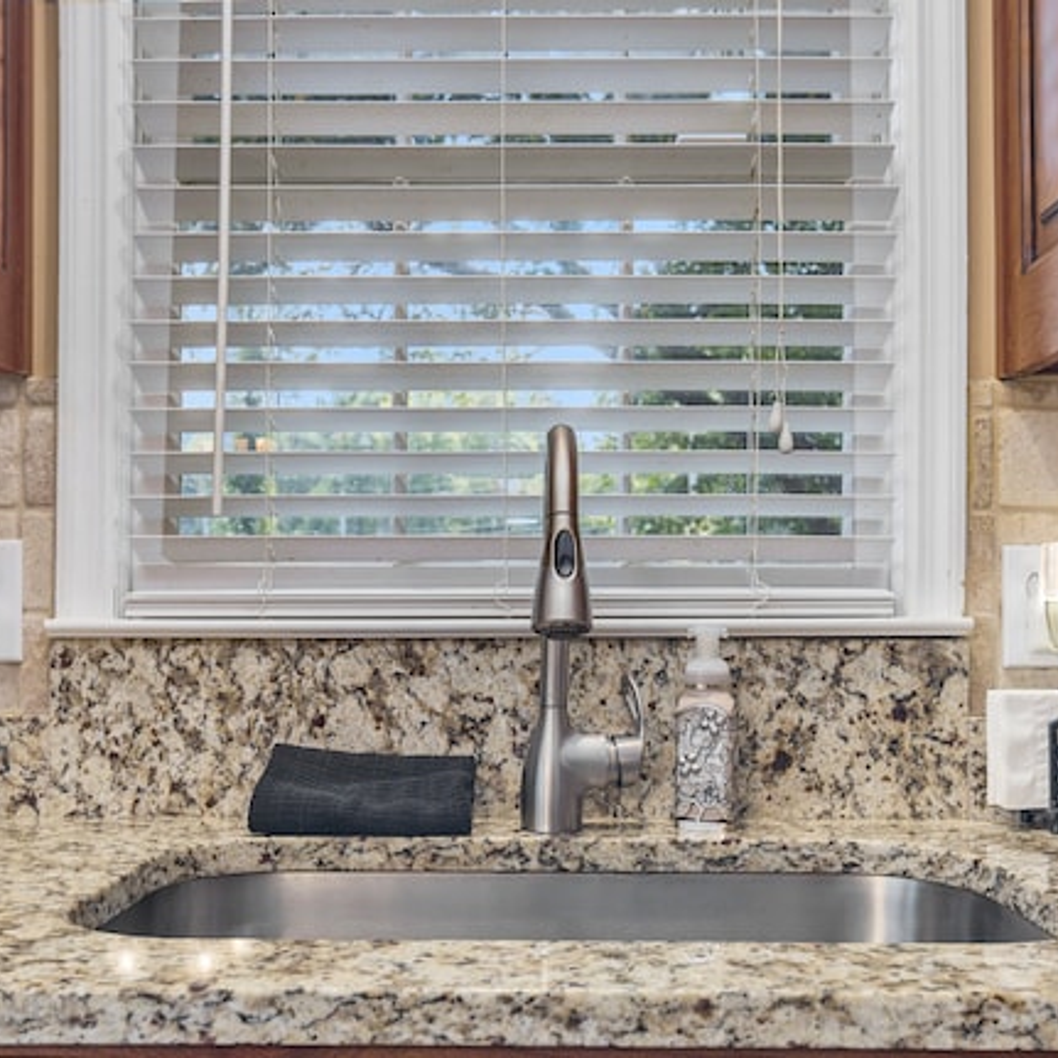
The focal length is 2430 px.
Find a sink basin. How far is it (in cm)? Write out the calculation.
Pixel: (570, 909)
Edges: (106, 924), (1042, 931)
Size in the image = √((1042 - 106)² + (931 - 924)²) = 936 px
Actual size ≈ 82.5 cm
Distance = focal length · actual size / size in the image = 2430 · 82.5 / 936 = 214.2 cm
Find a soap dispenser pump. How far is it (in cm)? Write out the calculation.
Pixel: (705, 740)
Edges: (703, 833), (708, 627)
Size in the image = √((708 - 703)² + (833 - 627)²) = 206 px
Actual size ≈ 18.6 cm
Distance = focal length · actual size / size in the image = 2430 · 18.6 / 206 = 219.4 cm
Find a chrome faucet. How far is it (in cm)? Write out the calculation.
Pixel: (556, 627)
Edges: (560, 425), (575, 828)
Size in the image = √((575 - 560)² + (828 - 425)²) = 403 px
Actual size ≈ 35.8 cm
Distance = focal length · actual size / size in the image = 2430 · 35.8 / 403 = 215.9 cm
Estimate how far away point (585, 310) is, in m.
2.325
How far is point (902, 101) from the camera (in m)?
2.303
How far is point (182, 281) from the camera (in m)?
2.318
